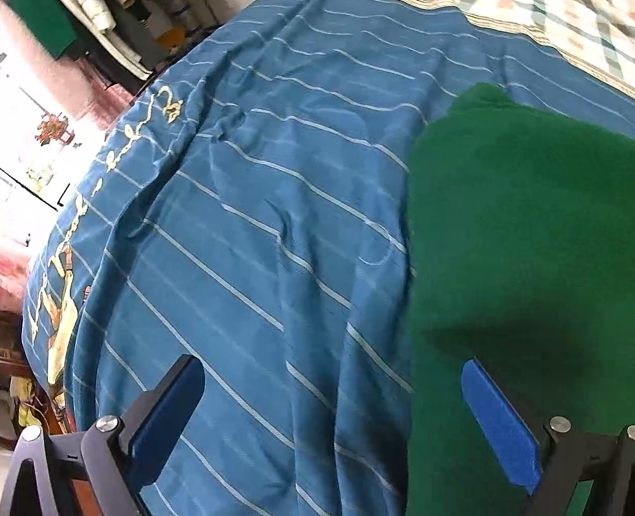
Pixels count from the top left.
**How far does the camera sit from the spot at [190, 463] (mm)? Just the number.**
209

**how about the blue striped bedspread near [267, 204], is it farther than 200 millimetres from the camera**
yes

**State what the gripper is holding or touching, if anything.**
The gripper's jaws are open and hold nothing.

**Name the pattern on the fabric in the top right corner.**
Plaid or checked

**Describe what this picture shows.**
An open gripper with blue-padded jaws is above a bed with rumpled blue striped fabric, a green cushion or folded cloth on the right, and a cluttered room in the background.

